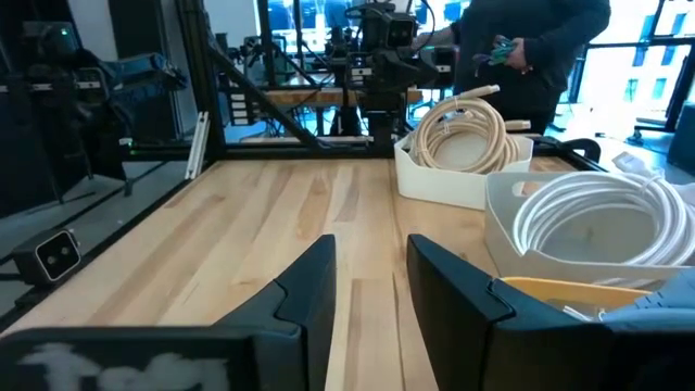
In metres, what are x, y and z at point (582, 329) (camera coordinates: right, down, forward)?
(0.030, 0.017, 0.045)

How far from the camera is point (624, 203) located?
34.4cm

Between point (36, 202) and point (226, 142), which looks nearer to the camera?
point (226, 142)

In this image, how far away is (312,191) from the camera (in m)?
0.603

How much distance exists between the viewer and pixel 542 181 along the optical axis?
0.431 m

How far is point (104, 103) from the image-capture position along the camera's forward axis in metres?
0.771

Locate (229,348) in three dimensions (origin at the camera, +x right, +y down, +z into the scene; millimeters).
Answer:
(-12, 15, 35)

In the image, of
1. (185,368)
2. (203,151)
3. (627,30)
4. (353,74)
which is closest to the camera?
(185,368)

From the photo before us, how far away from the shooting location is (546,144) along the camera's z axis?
0.729 meters

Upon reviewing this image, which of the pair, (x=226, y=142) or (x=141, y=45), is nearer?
(x=226, y=142)

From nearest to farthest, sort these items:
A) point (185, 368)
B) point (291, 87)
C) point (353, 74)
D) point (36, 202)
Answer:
point (185, 368) → point (353, 74) → point (291, 87) → point (36, 202)

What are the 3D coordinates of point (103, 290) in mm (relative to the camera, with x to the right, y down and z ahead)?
(-264, 104, 382)

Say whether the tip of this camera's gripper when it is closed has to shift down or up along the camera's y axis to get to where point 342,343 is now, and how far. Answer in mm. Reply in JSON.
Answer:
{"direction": "down", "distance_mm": 110}

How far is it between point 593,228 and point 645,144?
157.21 inches

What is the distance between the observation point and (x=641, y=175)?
1.075ft

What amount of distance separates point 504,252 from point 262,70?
213.3 cm

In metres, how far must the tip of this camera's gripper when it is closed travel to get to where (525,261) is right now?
0.239

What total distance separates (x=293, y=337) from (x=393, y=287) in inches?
13.09

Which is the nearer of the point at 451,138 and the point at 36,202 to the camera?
the point at 451,138

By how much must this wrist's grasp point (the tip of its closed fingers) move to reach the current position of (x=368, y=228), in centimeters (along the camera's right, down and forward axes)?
(2.0, 2.8, 37.5)

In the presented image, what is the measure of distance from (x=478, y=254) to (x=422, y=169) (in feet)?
0.539

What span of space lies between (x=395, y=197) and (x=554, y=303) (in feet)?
1.129

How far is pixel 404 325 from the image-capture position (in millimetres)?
323

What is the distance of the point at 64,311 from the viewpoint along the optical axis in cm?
35.4

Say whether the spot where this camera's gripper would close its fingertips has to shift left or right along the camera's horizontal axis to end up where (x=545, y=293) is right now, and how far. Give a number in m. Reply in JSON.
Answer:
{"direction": "right", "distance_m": 0.127}

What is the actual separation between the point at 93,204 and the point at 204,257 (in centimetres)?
260.6

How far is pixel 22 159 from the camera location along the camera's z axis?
7.512 ft
